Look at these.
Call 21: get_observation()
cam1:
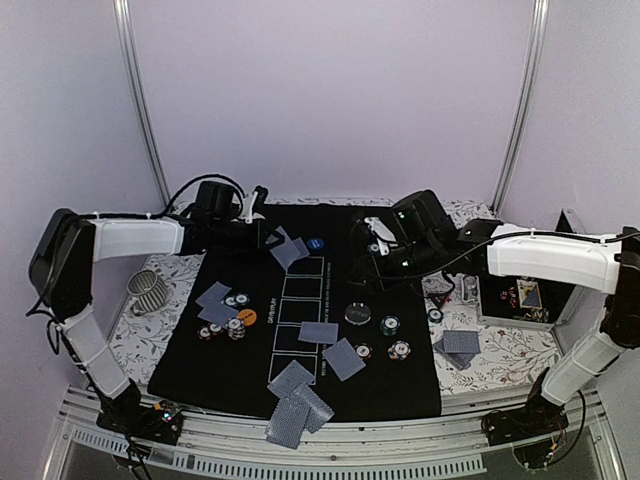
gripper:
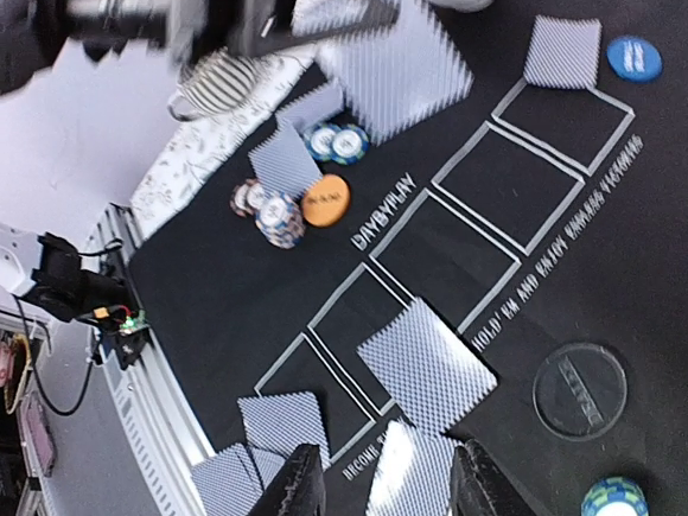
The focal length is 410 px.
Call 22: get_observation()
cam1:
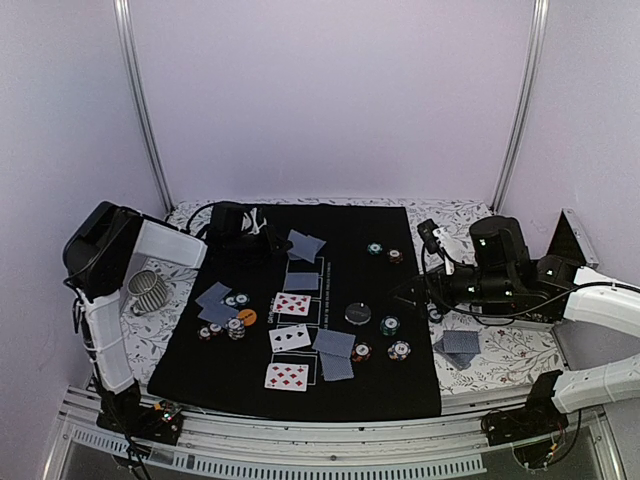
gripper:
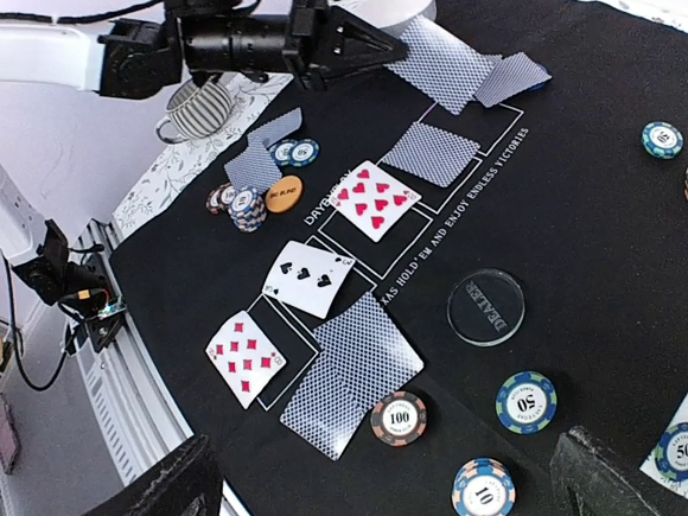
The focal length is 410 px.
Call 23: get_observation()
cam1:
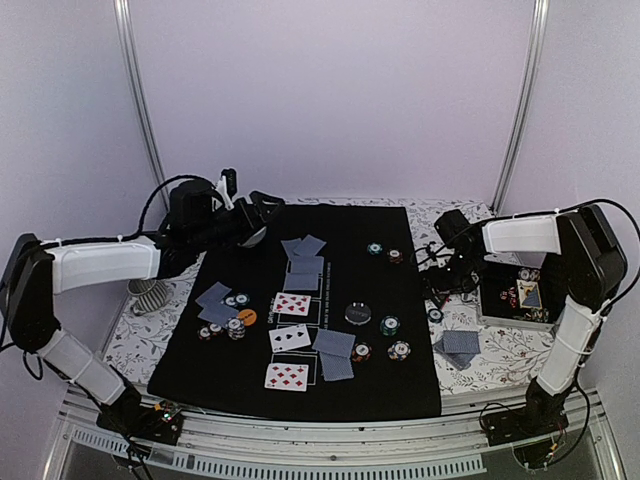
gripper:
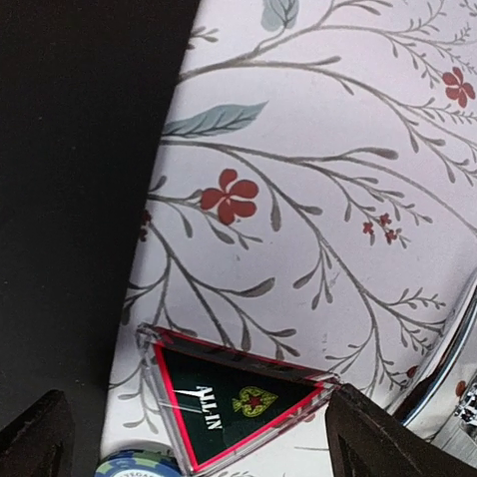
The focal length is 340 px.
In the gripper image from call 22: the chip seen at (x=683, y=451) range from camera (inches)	7.7
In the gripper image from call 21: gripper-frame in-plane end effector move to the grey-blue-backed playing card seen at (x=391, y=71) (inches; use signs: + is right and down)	(0.2, -3.5)
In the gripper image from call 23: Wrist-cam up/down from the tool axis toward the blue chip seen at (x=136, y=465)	down
